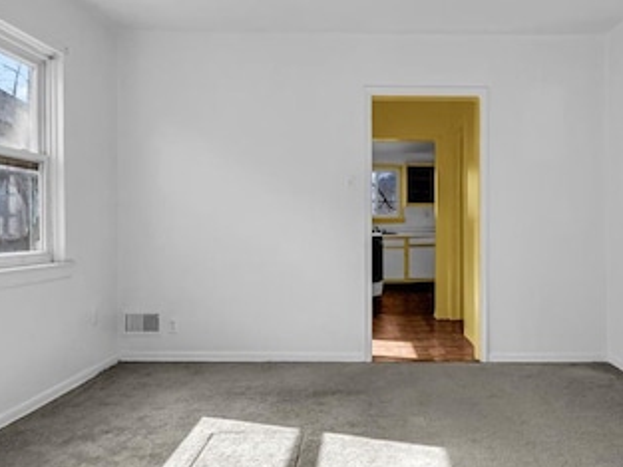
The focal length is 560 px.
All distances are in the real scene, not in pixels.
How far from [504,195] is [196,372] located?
2.67 meters

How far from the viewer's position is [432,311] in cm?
722

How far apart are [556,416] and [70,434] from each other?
255 centimetres

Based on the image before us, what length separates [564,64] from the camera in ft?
14.2

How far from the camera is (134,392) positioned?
3570mm

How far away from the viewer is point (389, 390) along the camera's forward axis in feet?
11.7

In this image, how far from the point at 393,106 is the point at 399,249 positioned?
165 inches

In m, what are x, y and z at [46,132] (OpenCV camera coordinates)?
(-1.66, -0.63, 3.67)

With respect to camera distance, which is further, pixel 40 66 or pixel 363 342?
pixel 363 342

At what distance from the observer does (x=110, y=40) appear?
437 centimetres

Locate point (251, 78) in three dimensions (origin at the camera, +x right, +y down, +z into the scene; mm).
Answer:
(-447, -1194, 4423)

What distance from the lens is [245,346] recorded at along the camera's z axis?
440 cm

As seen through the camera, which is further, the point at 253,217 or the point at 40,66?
the point at 253,217

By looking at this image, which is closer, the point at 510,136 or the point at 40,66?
the point at 40,66

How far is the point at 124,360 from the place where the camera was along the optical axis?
440 cm

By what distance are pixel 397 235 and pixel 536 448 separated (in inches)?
288

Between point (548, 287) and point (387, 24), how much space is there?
92.3 inches

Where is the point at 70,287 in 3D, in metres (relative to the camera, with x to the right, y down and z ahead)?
(-1.55, 0.35, 3.73)

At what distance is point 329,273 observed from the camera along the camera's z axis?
438 cm

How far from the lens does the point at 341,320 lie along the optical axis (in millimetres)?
4369

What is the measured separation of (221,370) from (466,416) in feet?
5.99
